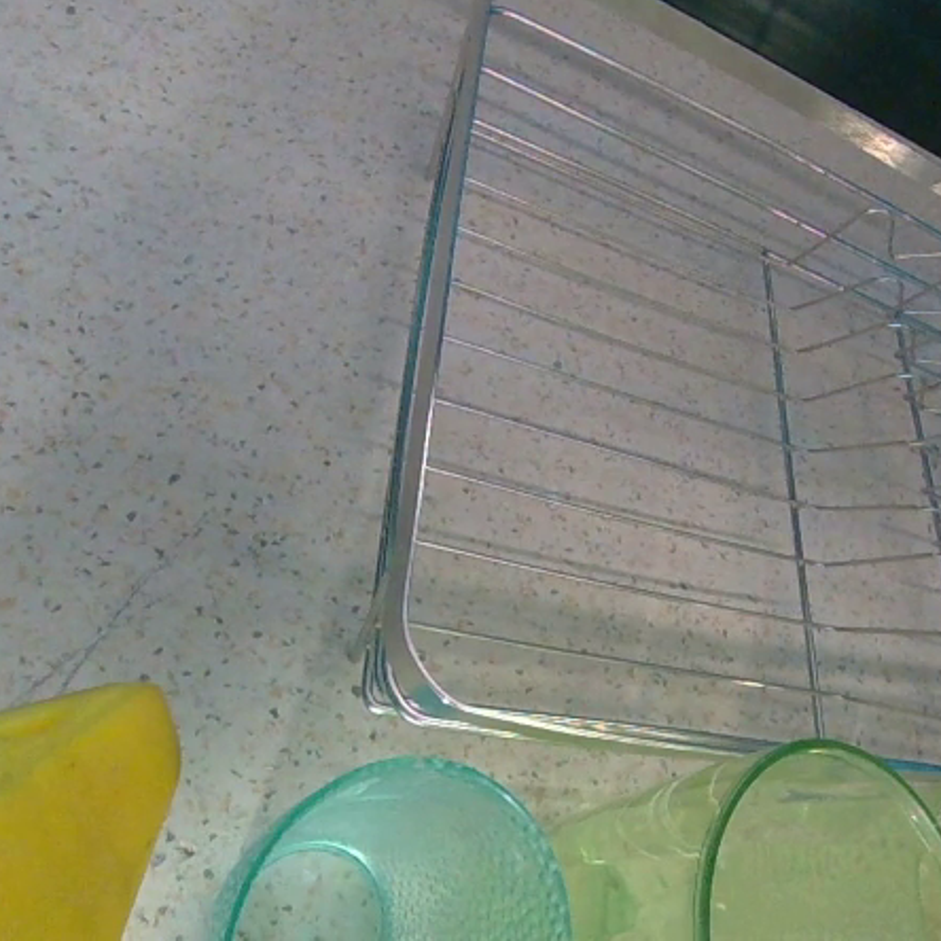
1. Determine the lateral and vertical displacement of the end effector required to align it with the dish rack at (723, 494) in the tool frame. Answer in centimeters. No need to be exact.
7 cm right, 14 cm down.
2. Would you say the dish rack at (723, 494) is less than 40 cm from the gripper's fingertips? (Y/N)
Y.
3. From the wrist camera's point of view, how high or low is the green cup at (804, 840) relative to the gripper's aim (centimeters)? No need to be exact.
11 cm down.
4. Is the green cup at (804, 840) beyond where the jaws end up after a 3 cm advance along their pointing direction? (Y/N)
Y.
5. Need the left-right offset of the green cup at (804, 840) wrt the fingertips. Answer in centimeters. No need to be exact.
6 cm right.
